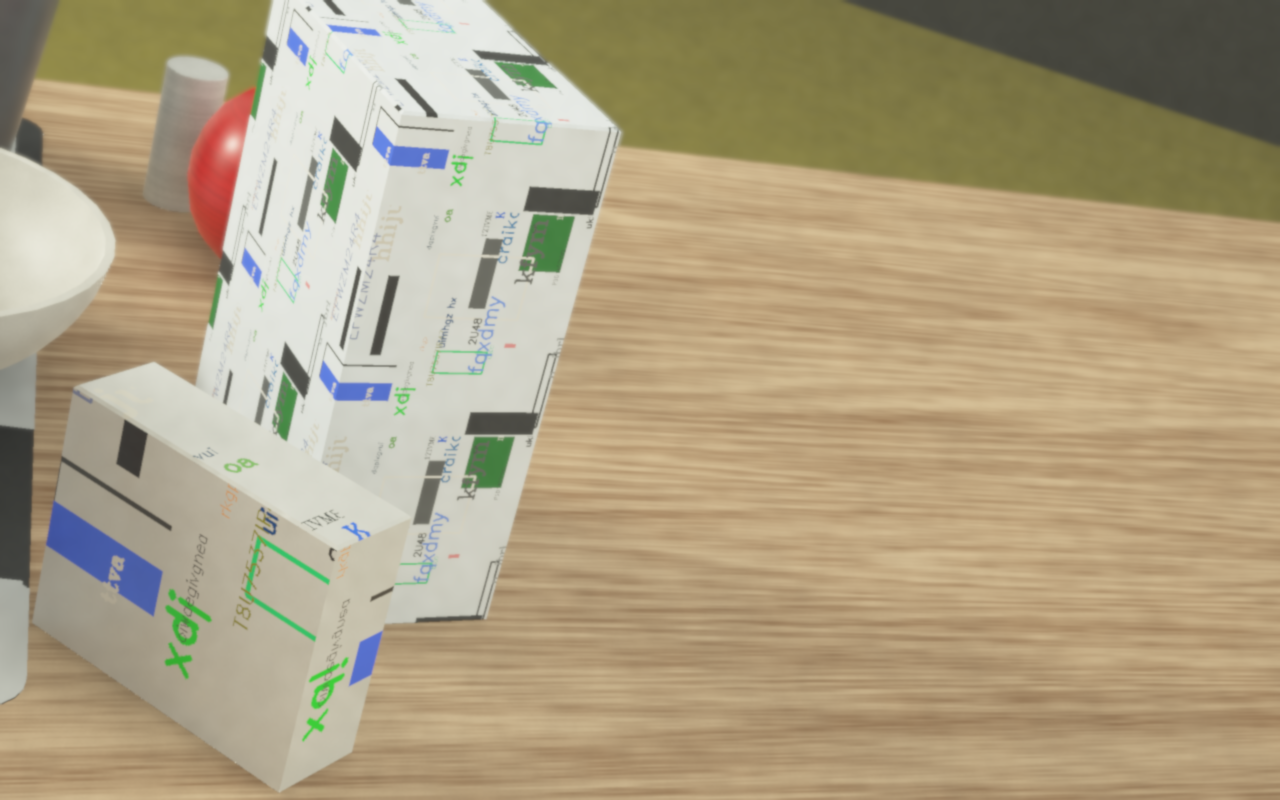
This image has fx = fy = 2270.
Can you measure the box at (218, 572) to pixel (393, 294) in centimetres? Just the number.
8.6
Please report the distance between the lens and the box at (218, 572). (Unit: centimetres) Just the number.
55.6
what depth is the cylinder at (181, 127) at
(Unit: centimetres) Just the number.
84.5
